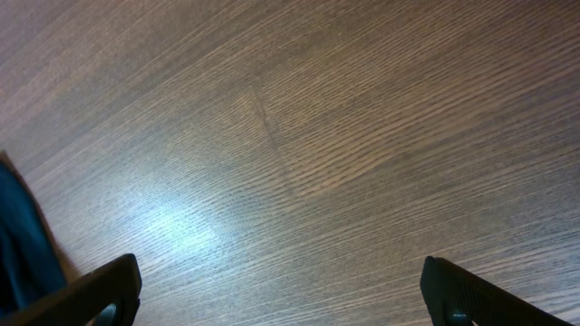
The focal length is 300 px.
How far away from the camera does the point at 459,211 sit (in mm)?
186

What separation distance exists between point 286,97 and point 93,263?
242mm

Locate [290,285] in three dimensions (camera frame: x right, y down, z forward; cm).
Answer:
(0.2, 9.2, 21.8)

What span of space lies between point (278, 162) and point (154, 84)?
0.14 meters

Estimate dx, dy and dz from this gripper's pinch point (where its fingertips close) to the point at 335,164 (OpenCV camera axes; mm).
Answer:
(35, -33, 116)

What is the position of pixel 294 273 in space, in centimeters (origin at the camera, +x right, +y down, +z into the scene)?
(0.5, 8.2, 21.7)

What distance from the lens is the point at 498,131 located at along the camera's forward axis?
0.18 meters

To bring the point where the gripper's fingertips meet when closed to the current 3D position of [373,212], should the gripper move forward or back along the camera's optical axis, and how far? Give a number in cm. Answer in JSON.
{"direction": "forward", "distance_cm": 10.7}

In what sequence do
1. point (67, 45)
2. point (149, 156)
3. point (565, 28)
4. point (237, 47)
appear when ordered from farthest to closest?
1. point (67, 45)
2. point (149, 156)
3. point (237, 47)
4. point (565, 28)

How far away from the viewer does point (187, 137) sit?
0.25 m

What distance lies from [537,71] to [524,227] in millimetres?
94

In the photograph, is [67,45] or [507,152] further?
[67,45]

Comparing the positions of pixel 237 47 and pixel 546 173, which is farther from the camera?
pixel 237 47

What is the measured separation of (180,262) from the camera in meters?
0.25

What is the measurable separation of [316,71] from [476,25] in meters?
0.11

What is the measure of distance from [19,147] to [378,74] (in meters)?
0.38

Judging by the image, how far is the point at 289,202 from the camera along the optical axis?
22.0cm

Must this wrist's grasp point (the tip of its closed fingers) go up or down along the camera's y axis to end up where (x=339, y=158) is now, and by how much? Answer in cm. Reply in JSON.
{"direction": "up", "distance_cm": 3.7}

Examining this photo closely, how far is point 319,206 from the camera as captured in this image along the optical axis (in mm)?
213

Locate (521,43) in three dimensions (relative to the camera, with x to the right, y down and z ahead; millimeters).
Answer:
(143, -72, 178)

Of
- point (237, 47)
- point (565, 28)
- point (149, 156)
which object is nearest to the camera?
point (565, 28)

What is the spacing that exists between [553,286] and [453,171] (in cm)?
8.4

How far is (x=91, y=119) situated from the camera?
0.939 feet

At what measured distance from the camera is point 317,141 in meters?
0.21

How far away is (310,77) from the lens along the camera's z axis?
219 mm

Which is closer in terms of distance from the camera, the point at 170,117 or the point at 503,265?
the point at 503,265

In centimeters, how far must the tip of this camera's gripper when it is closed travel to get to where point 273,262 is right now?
13.5
